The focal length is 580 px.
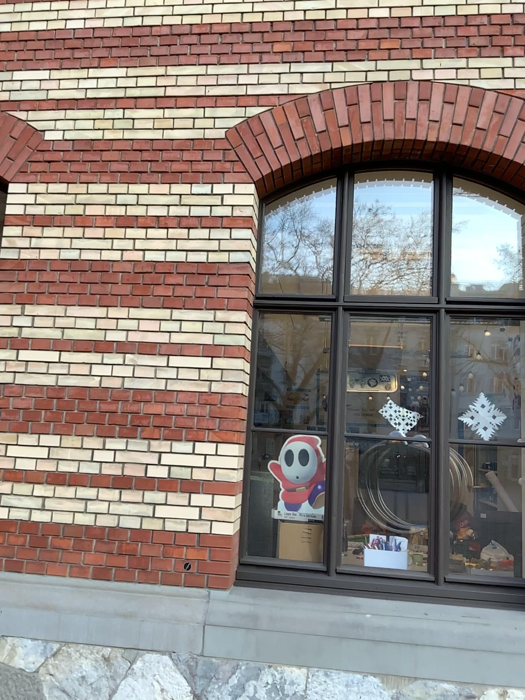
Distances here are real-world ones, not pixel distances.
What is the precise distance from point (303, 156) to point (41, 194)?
1.66 m

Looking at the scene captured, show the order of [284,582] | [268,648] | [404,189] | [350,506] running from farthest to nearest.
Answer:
[404,189] → [350,506] → [284,582] → [268,648]

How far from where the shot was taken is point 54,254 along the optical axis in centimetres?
358

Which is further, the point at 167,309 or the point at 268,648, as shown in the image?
the point at 167,309

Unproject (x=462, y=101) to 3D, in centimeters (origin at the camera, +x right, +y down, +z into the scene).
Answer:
(118, -142, 342)

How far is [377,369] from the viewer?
11.5 feet

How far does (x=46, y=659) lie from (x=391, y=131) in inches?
139

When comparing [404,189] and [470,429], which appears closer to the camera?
[470,429]

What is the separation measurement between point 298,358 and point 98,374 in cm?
120

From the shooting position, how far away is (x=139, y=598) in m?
3.13

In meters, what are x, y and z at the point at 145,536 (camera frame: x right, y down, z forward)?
(-0.65, 1.08, 3.23)

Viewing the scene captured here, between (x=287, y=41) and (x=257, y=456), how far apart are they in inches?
102

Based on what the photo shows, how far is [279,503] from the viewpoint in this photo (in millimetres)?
3564

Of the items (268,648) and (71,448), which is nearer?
(268,648)

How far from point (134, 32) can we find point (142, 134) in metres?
0.70

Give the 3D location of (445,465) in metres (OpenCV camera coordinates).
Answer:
(1.06, 0.70, 3.33)

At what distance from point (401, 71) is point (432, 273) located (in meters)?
1.23

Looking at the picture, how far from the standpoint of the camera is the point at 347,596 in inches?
121

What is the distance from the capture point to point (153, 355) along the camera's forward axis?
11.1ft

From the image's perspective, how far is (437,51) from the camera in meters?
3.49

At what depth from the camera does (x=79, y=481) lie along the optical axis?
3.32 meters

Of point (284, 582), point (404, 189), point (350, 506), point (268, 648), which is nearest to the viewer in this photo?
point (268, 648)

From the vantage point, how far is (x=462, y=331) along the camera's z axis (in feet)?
11.4
